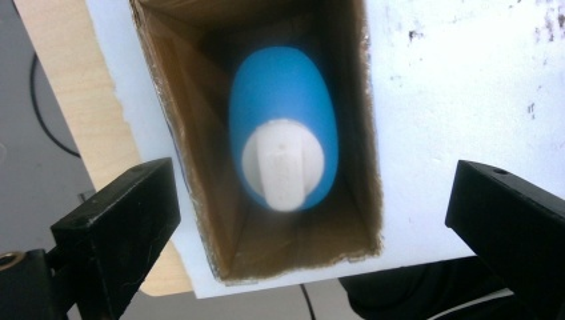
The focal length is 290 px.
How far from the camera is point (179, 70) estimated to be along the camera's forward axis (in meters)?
0.156

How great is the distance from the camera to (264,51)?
14.6 centimetres

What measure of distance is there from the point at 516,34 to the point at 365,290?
0.385 metres

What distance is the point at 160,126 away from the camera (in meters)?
0.311

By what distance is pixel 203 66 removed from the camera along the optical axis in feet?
0.648

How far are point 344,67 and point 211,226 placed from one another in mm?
116

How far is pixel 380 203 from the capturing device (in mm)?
148

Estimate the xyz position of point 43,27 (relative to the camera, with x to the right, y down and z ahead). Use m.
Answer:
(-0.253, -0.140, 0.303)

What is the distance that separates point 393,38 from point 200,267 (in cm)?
33.5

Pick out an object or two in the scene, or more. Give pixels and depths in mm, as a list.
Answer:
- blue bottle [284, 150]: 106 mm

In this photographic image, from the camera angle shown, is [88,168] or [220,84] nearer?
[220,84]

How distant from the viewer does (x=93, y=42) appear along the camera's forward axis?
0.304 metres

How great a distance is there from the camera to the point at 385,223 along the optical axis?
33.0 cm

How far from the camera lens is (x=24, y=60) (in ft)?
3.109

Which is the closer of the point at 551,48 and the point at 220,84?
the point at 220,84

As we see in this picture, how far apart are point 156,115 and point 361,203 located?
0.778 feet

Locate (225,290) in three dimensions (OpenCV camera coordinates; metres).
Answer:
(-0.072, 0.164, 0.366)

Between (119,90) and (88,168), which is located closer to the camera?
(119,90)
